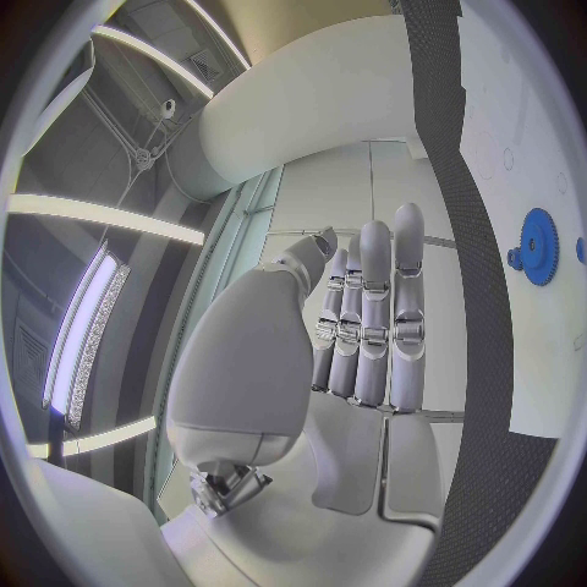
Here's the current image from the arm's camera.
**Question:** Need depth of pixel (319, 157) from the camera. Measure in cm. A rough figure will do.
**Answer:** Pixel (319, 157) has a depth from the camera of 156 cm.

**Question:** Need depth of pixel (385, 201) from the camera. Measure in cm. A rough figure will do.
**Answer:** Pixel (385, 201) has a depth from the camera of 112 cm.

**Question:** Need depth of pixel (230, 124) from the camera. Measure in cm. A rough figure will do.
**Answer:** Pixel (230, 124) has a depth from the camera of 104 cm.

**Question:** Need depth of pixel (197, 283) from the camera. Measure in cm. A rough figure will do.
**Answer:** Pixel (197, 283) has a depth from the camera of 166 cm.

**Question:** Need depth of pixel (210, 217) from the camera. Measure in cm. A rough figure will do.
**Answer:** Pixel (210, 217) has a depth from the camera of 177 cm.

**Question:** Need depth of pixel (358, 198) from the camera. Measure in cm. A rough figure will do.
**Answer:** Pixel (358, 198) has a depth from the camera of 121 cm.

